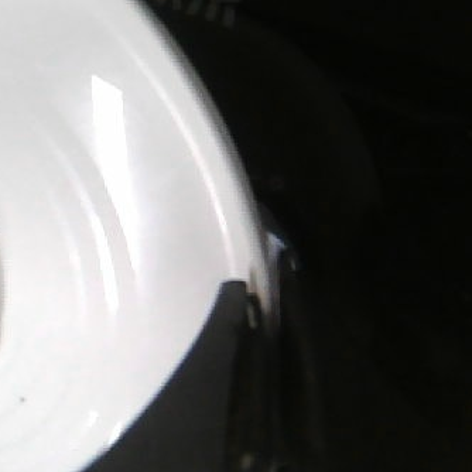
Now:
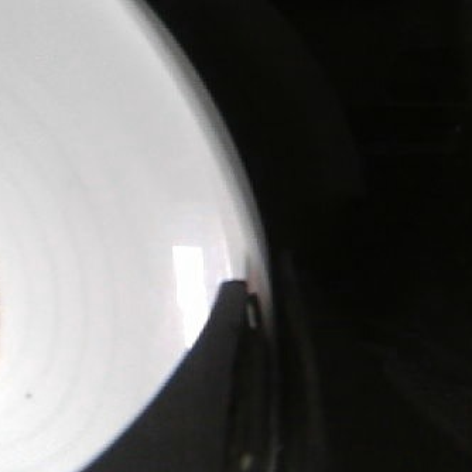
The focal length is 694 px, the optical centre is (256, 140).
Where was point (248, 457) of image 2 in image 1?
on the gripper
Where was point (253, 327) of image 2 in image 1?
on the gripper
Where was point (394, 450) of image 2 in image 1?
on the gripper
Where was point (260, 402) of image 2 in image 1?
on the gripper
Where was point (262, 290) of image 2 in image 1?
moved
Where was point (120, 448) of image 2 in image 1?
on the gripper
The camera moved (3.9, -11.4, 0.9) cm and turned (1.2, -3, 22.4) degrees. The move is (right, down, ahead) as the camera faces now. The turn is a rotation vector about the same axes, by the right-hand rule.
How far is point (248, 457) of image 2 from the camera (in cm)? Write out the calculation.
In image 1: it moves with the camera, so can't triangulate
Depth ≈ 7.7 cm
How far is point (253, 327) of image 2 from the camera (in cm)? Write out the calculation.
In image 1: it moves with the camera, so can't triangulate
Depth ≈ 9.5 cm
